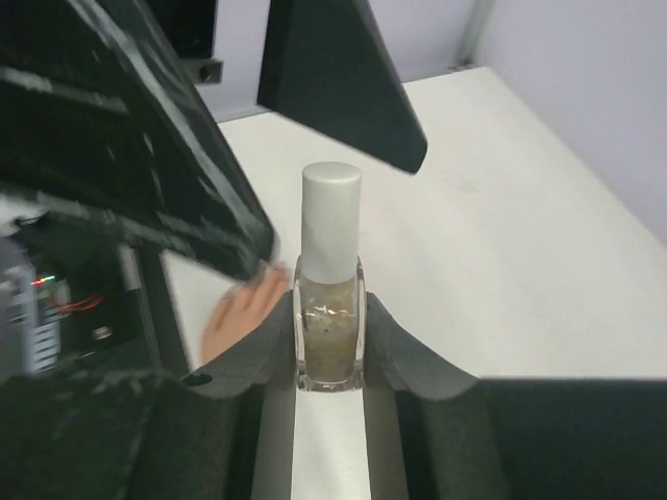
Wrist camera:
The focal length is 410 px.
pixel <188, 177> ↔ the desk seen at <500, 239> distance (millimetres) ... 597
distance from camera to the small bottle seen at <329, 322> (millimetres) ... 111
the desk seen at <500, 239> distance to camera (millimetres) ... 604
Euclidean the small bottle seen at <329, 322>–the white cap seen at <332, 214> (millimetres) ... 29
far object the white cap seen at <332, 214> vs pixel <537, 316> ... pixel <537, 316>
